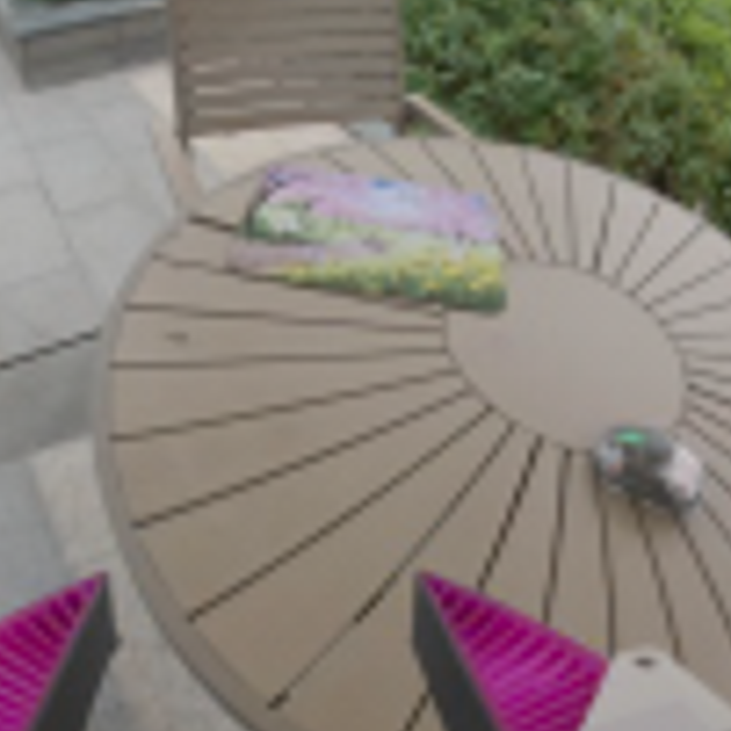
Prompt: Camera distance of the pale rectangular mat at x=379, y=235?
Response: Along the camera's viewing axis, the pale rectangular mat at x=379, y=235 is 66.6cm out.

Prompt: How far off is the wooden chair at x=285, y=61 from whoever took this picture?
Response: The wooden chair at x=285, y=61 lies at roughly 116.7cm from the camera.

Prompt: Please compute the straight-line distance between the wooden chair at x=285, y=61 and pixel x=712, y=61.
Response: In the real scene, the wooden chair at x=285, y=61 and pixel x=712, y=61 are separated by 195.9cm, point to point.

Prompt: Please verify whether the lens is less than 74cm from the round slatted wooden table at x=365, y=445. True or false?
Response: True.

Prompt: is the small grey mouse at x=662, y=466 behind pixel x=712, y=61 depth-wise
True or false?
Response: False.

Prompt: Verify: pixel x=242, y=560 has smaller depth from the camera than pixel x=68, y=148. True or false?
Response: True.

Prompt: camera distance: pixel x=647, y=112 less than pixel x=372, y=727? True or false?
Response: False.

